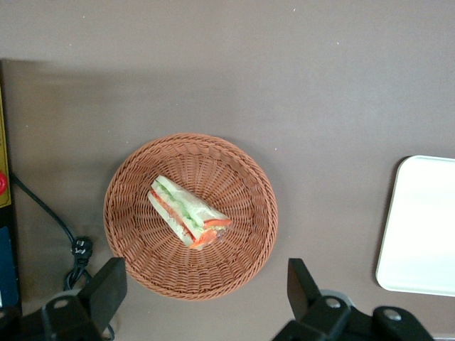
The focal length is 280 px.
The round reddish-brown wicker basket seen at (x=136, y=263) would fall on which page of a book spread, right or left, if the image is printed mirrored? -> Right
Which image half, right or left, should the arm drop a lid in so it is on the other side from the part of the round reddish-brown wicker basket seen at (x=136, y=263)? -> Right
